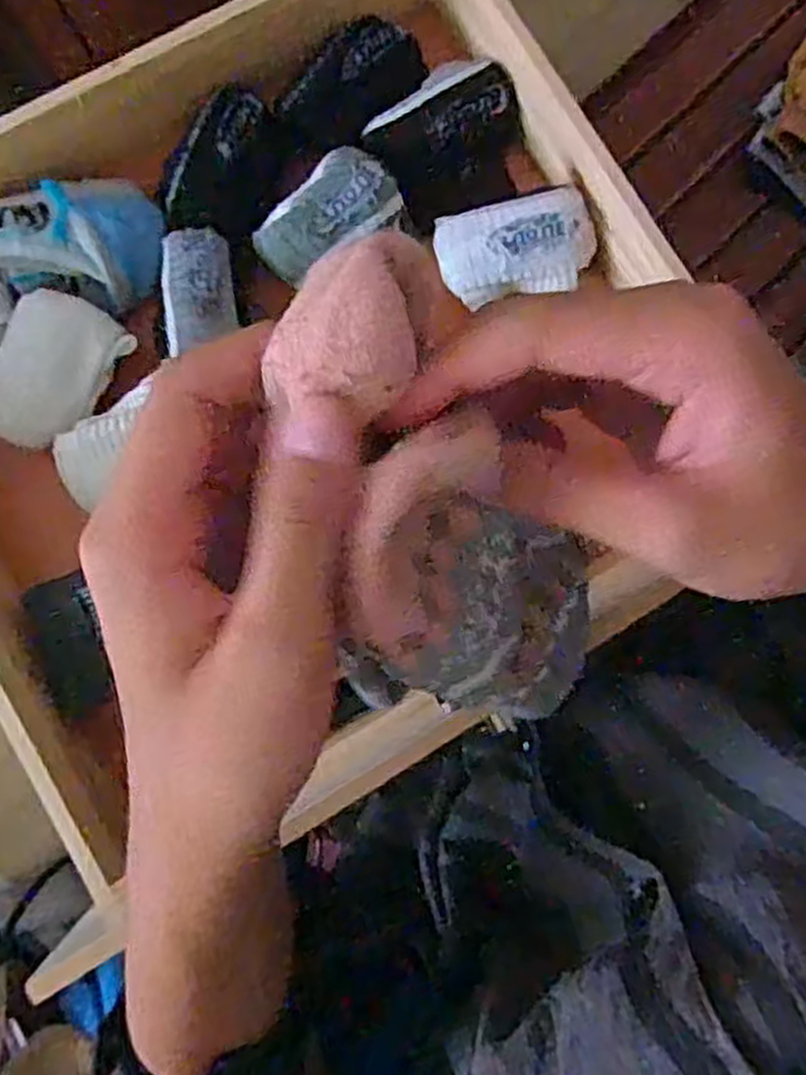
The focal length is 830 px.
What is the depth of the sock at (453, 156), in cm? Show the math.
Endpoints: (382, 165), (509, 74)
True size ≈ 9.3 cm
Apparent size = √((509 - 382)² + (165 - 74)²) = 156 px
Depth = focal length · true size / apparent size = 830 · 9.3 / 156 = 49.5 cm
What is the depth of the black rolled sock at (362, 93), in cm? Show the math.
Endpoints: (293, 139), (412, 32)
True size ≈ 9.5 cm
Apparent size = √((412 - 293)² + (139 - 32)²) = 160 px
Depth = focal length · true size / apparent size = 830 · 9.5 / 160 = 49.3 cm
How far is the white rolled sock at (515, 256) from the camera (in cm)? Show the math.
Endpoints: (440, 272), (596, 231)
True size ≈ 9.3 cm
Apparent size = √((596 - 440)² + (272 - 231)²) = 161 px
Depth = focal length · true size / apparent size = 830 · 9.3 / 161 = 47.9 cm
